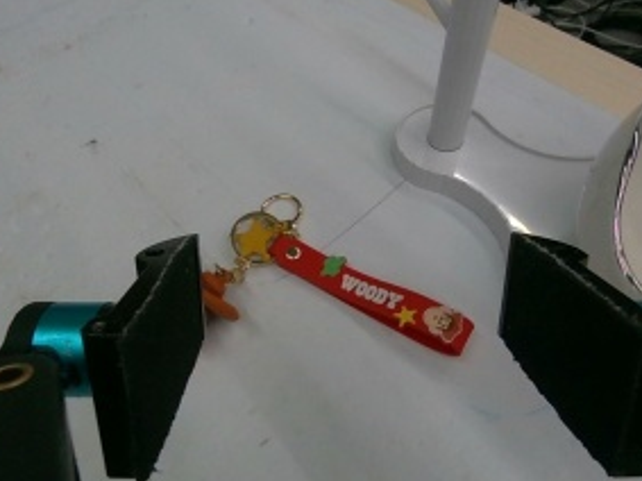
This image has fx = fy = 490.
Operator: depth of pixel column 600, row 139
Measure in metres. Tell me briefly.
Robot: The depth of pixel column 600, row 139 is 0.295 m.
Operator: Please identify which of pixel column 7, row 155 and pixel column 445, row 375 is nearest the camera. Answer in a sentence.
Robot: Looking at pixel column 7, row 155 and pixel column 445, row 375, what sits nearer the lens is pixel column 445, row 375.
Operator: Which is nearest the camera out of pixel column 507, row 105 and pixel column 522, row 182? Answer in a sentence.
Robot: Of pixel column 507, row 105 and pixel column 522, row 182, the shallower in depth is pixel column 522, row 182.
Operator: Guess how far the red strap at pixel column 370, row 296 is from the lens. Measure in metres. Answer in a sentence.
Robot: From where the picture was taken, the red strap at pixel column 370, row 296 is about 0.238 m away.
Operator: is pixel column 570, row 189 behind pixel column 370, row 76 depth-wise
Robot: Nope
